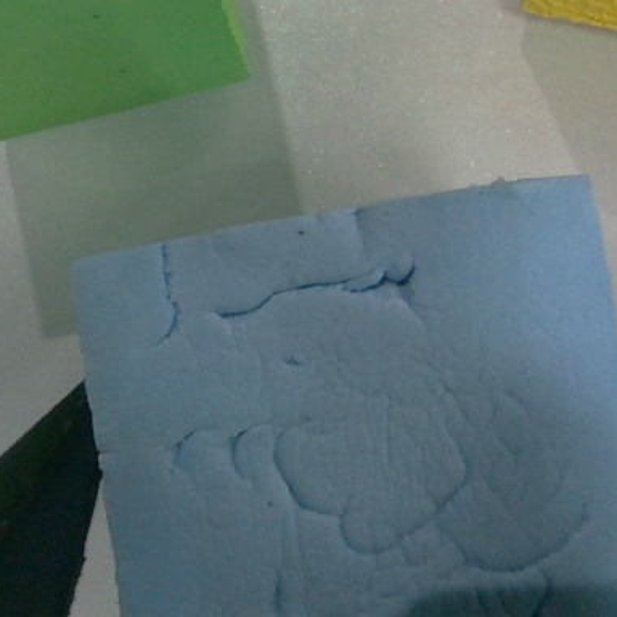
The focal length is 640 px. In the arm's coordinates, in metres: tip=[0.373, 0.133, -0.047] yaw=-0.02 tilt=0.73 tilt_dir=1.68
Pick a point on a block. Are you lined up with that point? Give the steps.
Block: pixel (363, 412)
Where the gripper would land if lowered straight down: (324, 382)
Gap right in the picture ≈ 0.005 m
Gap up in the picture ≈ -0.003 m
Picture right, in the arm's axes = (cos(yaw), sin(yaw)) = (cos(-0.02), sin(-0.02)) = (1.000, -0.020)
Picture up, in the arm's axes = (-sin(yaw), cos(yaw)) = (0.020, 1.000)
Move = gap right × picture right + gap up × picture up = 0.005 × (1.000, -0.020) + (-0.003) × (0.020, 1.000) = (0.005, -0.003) m
Target = tip + move = (0.373, 0.133) + (0.005, -0.003) = (0.378, 0.130) m
Distance to move = √(0.005² + (-0.003)²) = 0.006 m
Lined up (within 0.02 m)? 0.006 < 0.02, so yes
